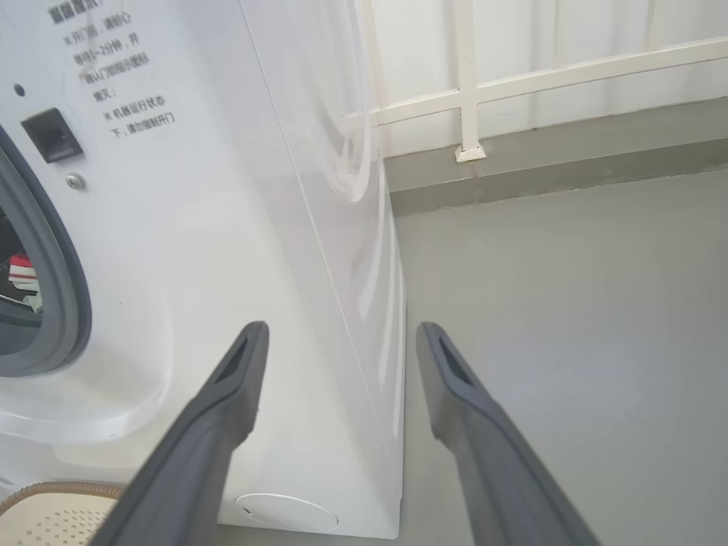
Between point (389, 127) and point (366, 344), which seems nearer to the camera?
point (366, 344)

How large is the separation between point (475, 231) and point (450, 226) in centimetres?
5.6

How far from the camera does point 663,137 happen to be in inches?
30.37

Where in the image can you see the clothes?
(23,273)

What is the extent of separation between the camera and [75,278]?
19.9 cm

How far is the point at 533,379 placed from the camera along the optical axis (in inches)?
19.24

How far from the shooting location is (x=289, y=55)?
0.588 ft

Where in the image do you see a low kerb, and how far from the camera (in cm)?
[604, 152], 77.8 cm

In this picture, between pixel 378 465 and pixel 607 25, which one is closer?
pixel 378 465

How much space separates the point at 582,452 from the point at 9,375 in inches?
21.74

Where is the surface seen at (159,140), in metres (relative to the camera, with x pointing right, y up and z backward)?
(-0.073, 0.048, -0.126)

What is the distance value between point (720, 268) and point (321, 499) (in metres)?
0.64

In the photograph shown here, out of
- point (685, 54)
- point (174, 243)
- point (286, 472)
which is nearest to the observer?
point (174, 243)

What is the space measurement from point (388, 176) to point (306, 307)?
779mm

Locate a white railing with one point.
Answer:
(467, 91)

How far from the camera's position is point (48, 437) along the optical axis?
0.30m

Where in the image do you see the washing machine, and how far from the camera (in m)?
[187, 227], 0.148 m

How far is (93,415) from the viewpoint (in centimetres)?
28.8

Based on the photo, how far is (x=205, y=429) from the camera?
6.6cm

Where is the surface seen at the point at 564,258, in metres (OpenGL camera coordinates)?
(0.339, 0.023, -0.655)

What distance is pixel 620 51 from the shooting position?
76.6cm
